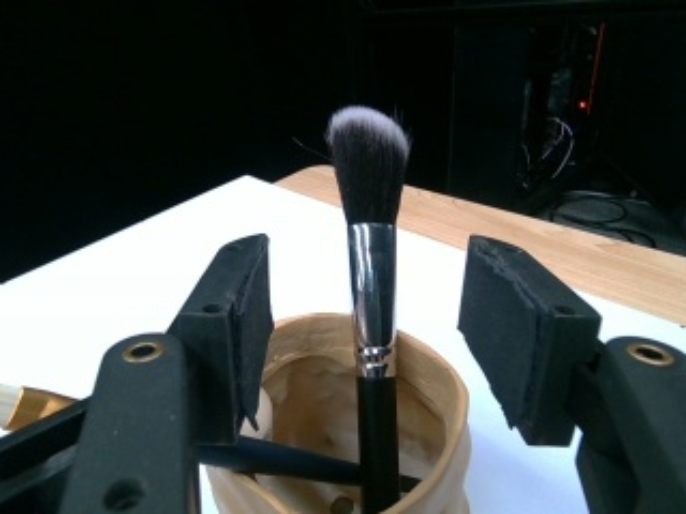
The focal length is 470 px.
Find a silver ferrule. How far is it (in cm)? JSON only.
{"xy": [369, 238], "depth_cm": 11.6}
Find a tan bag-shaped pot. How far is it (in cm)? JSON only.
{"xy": [307, 380], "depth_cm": 16.7}
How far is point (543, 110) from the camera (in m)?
1.58
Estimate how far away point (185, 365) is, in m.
0.07
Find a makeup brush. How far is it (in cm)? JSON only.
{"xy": [367, 140], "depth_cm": 10.2}
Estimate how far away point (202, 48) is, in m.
0.77
